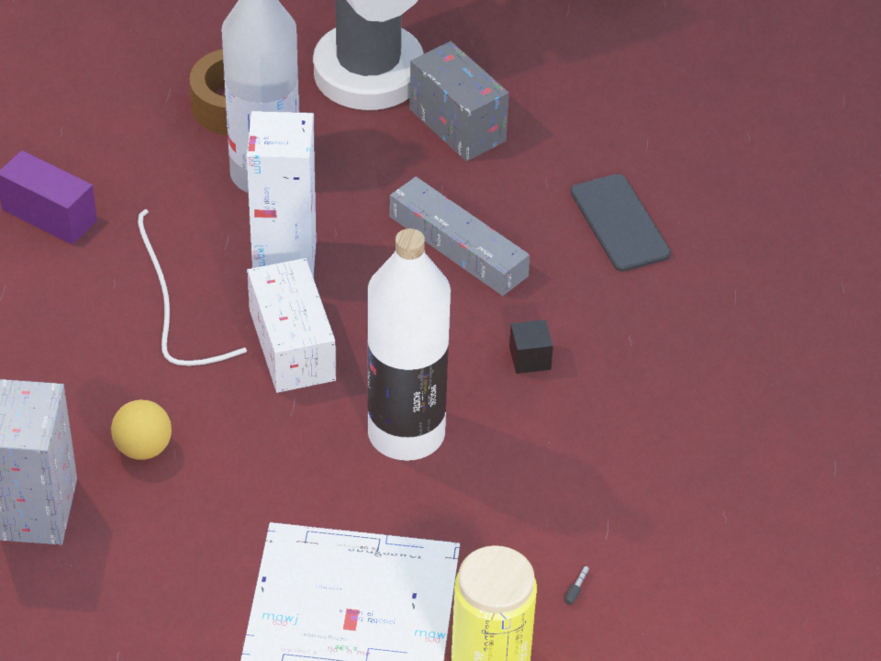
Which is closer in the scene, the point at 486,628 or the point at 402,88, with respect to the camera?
the point at 486,628

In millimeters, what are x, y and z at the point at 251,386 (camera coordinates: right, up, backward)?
(-217, -65, -2772)

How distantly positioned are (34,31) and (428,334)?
2.970ft

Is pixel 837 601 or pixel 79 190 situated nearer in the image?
pixel 837 601

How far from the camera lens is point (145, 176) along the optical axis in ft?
9.84

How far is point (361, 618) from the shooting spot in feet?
8.39

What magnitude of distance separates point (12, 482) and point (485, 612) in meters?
0.53

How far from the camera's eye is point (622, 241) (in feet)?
9.61

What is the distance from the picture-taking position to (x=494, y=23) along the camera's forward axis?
320.9 cm

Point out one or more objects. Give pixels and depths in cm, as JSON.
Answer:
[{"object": "phone", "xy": [620, 222], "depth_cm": 295.2}, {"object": "box", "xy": [282, 187], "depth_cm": 276.0}]

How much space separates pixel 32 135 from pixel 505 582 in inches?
39.26

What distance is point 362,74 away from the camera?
308.0 cm

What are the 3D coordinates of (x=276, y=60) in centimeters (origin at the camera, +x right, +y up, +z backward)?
(-19.2, 31.7, -282.4)

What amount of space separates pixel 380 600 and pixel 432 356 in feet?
0.88

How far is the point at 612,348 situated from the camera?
9.265 feet

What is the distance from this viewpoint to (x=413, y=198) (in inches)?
115.26

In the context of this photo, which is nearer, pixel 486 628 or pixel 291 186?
pixel 486 628

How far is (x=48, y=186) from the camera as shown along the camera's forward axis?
2.89 metres
